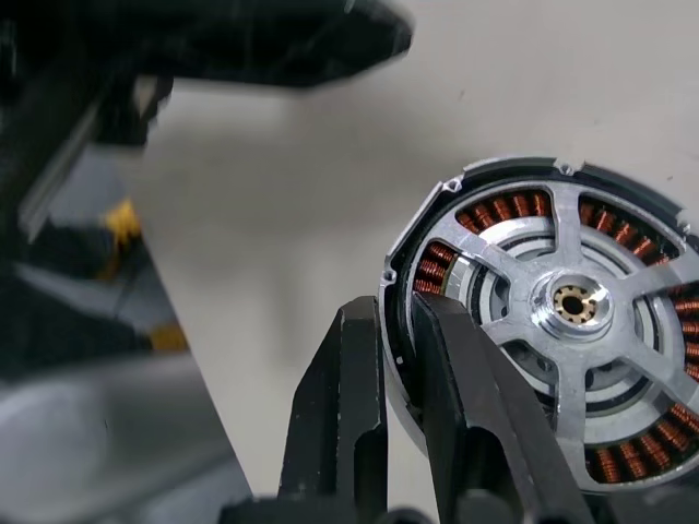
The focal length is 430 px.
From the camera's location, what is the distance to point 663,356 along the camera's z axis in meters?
0.087

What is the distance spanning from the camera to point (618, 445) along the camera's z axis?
0.281 feet

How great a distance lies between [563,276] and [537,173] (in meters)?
0.028

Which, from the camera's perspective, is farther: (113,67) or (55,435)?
(55,435)

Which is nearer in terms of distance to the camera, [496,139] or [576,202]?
[576,202]

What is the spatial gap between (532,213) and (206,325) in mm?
125

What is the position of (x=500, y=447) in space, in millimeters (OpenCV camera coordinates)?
(21, 26, 58)

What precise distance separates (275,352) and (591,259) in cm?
10.9

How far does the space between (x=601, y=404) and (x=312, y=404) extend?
0.204 feet

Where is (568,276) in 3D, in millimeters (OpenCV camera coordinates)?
(48, 4, 92)

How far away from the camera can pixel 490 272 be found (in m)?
0.099

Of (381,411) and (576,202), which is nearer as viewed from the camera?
(381,411)

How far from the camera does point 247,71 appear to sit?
100 millimetres

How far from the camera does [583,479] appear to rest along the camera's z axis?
81 mm

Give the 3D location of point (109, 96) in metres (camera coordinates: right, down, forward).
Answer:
(-0.058, -0.040, 0.105)

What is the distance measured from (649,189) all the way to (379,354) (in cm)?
7.5

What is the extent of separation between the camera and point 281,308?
166 millimetres

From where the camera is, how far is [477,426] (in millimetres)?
60

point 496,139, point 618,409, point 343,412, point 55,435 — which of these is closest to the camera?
point 343,412

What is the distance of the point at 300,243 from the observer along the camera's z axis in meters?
0.172

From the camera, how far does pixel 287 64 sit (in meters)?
0.099

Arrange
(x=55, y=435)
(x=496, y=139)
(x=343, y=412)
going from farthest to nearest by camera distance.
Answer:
(x=55, y=435) > (x=496, y=139) > (x=343, y=412)

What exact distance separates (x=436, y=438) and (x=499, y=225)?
0.174 feet
